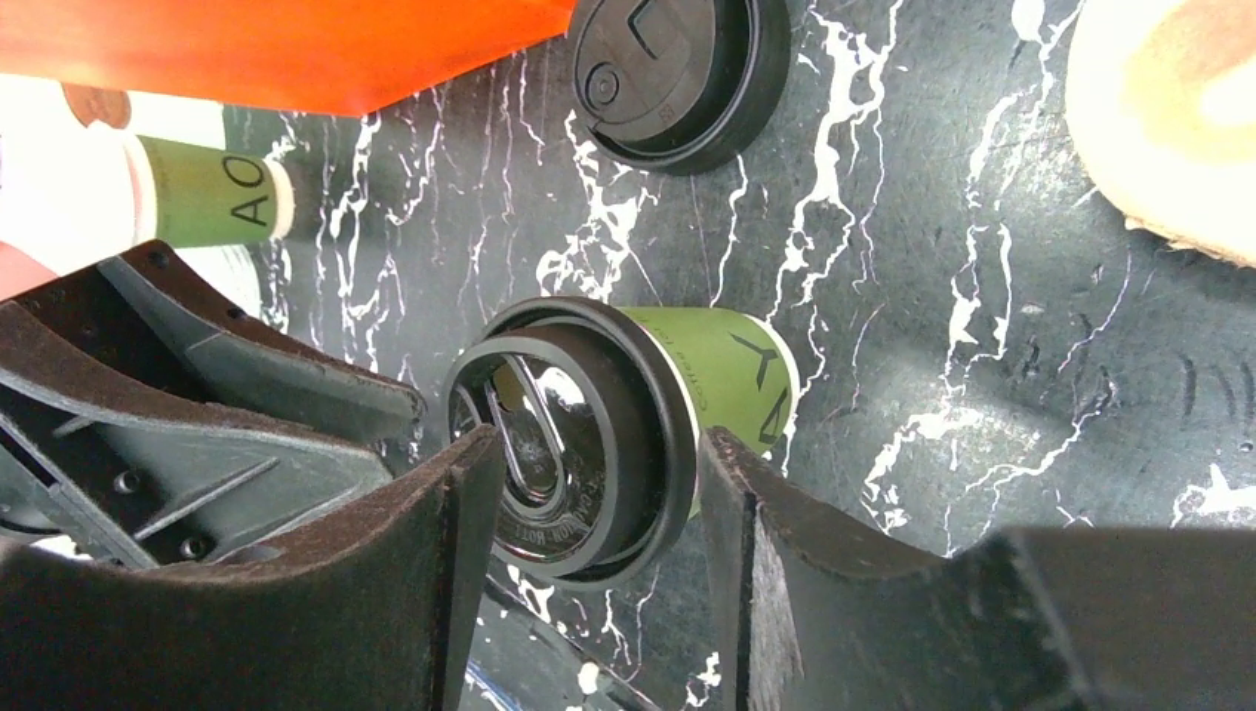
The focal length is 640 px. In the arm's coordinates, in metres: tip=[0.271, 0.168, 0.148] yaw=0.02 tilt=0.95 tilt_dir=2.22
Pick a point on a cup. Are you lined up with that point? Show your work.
Cup: pixel (599, 381)
Where the gripper would land if it went straight down: (651, 420)
Offset right in the image ~ -0.011 m
Offset up in the image ~ 0.010 m
Image right, in the arm's axes = (cos(yaw), sin(yaw)) = (cos(0.02), sin(0.02)) = (1.000, 0.020)
Image up, in the arm's axes = (-sin(yaw), cos(yaw)) = (-0.020, 1.000)
Move = offset right * image right + offset up * image up = -0.011 * (1.000, 0.020) + 0.010 * (-0.020, 1.000) = (-0.011, 0.010) m
Goal = tip + move = (0.271, 0.168) + (-0.011, 0.010) = (0.260, 0.178) m
Length of the move = sqrt((-0.011)**2 + 0.010**2) = 0.015 m
Lined up (within 0.02 m)? 0.015 < 0.02, so yes
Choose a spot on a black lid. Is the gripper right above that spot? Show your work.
Black lid: pixel (682, 59)
Where the gripper would land if it went straight down: (651, 420)
Offset right in the image ~ -0.040 m (measured parallel to the ground, though from here the point appears right of the landing spot)
Offset up in the image ~ 0.112 m
Image right, in the arm's axes = (cos(yaw), sin(yaw)) = (cos(0.02), sin(0.02)) = (1.000, 0.020)
Image up, in the arm's axes = (-sin(yaw), cos(yaw)) = (-0.020, 1.000)
Move = offset right * image right + offset up * image up = -0.040 * (1.000, 0.020) + 0.112 * (-0.020, 1.000) = (-0.042, 0.111) m
Goal = tip + move = (0.271, 0.168) + (-0.042, 0.111) = (0.229, 0.279) m
Length of the move = sqrt((-0.042)**2 + 0.111**2) = 0.119 m
Lined up (within 0.02 m)? 0.119 >= 0.02, so no
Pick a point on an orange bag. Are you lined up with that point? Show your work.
Orange bag: pixel (302, 55)
Where the gripper would land if it went straight down: (651, 420)
Offset right in the image ~ -0.220 m
Offset up in the image ~ 0.137 m
Image right, in the arm's axes = (cos(yaw), sin(yaw)) = (cos(0.02), sin(0.02)) = (1.000, 0.020)
Image up, in the arm's axes = (-sin(yaw), cos(yaw)) = (-0.020, 1.000)
Move = offset right * image right + offset up * image up = -0.220 * (1.000, 0.020) + 0.137 * (-0.020, 1.000) = (-0.223, 0.133) m
Goal = tip + move = (0.271, 0.168) + (-0.223, 0.133) = (0.048, 0.301) m
Length of the move = sqrt((-0.223)**2 + 0.133**2) = 0.260 m
Lined up (within 0.02 m)? 0.260 >= 0.02, so no
